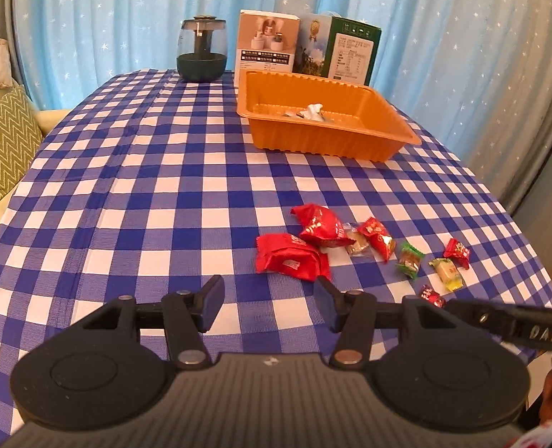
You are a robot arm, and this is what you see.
The green box at (344, 49) is how far from the camera?
a. 30.9 centimeters
b. 66.3 centimeters
c. 45.3 centimeters
c.
Depth estimate for the orange tray at (324, 133), please.
a. 73.6 centimeters
b. 15.4 centimeters
c. 33.7 centimeters
d. 7.1 centimeters
c.
I'd like the distance from the camera to the white box at (265, 43).
a. 97.4 centimeters
b. 49.2 centimeters
b.
Next, the distance between the green box at (344, 49) and the orange tray at (324, 133).
a. 27.7 centimeters
b. 51.9 centimeters
a.
